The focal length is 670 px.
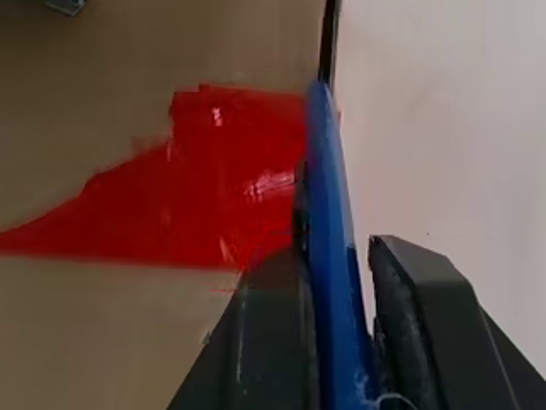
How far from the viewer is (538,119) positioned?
0.686 feet

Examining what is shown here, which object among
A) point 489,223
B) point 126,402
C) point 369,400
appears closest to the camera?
point 369,400

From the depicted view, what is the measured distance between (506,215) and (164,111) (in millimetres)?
115

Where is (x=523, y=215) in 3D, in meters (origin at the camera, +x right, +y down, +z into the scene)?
(0.078, 0.003, 0.205)

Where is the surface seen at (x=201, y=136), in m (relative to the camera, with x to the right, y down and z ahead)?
(-0.015, -0.015, 0.145)

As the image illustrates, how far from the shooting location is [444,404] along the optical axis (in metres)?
0.060

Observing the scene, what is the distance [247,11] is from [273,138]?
0.101ft

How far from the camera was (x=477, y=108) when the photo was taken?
21.1 centimetres

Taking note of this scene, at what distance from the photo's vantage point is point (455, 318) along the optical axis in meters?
0.069

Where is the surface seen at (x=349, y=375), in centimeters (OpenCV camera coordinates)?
(0.8, 1.7, 6.6)

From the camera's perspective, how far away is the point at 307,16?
0.149 m

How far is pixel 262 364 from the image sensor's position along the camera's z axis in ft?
0.213

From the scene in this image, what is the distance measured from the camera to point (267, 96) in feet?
0.477

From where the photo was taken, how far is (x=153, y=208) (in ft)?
0.475

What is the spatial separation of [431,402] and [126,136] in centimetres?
10.4

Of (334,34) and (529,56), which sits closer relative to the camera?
(334,34)

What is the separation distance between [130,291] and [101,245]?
0.012m

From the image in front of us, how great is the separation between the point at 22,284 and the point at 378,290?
0.092m

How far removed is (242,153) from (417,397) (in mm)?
87

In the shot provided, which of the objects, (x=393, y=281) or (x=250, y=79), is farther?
(x=250, y=79)

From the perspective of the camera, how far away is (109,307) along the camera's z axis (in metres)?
0.143

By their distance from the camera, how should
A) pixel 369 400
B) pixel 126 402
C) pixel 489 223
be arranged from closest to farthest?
1. pixel 369 400
2. pixel 126 402
3. pixel 489 223
